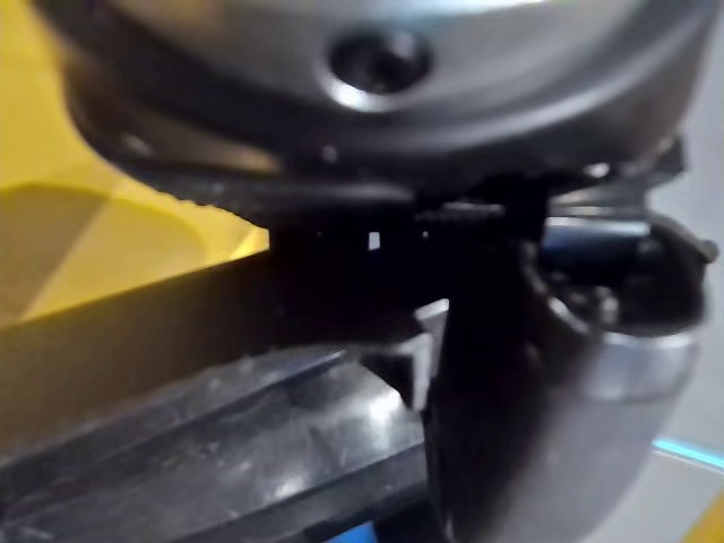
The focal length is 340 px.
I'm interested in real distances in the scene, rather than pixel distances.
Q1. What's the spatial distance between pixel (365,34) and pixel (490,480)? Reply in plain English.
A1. The distance separating pixel (365,34) and pixel (490,480) is roughly 6.9 centimeters.

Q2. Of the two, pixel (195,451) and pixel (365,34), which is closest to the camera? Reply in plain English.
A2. Out of pixel (195,451) and pixel (365,34), closest to the camera is pixel (365,34).

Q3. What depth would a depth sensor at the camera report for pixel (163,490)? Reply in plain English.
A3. The distance between the lens and pixel (163,490) is 6.6 centimeters.

